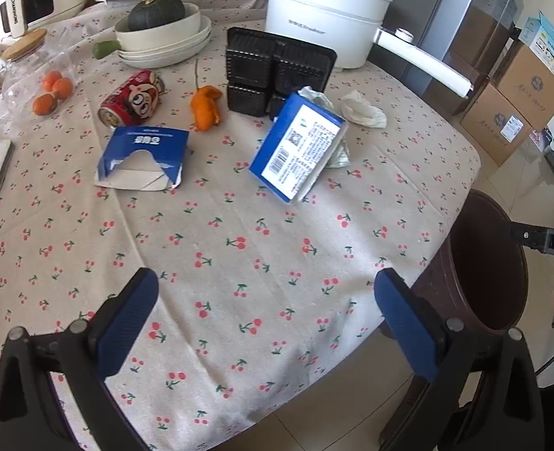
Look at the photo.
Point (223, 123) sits 29.2 cm from the camera.
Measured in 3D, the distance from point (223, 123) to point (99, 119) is 16.1 cm.
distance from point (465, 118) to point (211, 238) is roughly 136.7 cm
